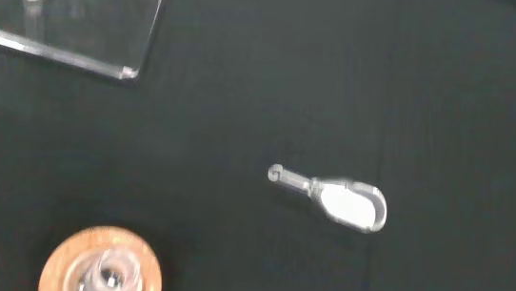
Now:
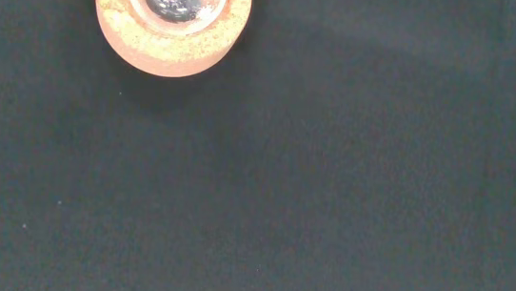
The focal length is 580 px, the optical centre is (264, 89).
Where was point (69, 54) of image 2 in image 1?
out of view
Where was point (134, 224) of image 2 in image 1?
out of view
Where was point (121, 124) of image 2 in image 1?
out of view
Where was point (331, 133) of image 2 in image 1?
out of view
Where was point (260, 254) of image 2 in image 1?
out of view
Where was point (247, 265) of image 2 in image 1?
out of view
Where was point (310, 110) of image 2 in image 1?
out of view
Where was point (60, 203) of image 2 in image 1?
out of view
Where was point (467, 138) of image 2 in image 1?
out of view
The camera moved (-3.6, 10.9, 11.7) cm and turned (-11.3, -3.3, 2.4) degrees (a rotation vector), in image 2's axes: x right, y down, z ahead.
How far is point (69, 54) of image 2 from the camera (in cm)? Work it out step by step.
Match in image 1: out of view, so can't triangulate
Estimated depth: about 30.2 cm
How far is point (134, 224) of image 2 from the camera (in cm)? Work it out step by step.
Match in image 1: out of view, so can't triangulate
Estimated depth: about 29.2 cm
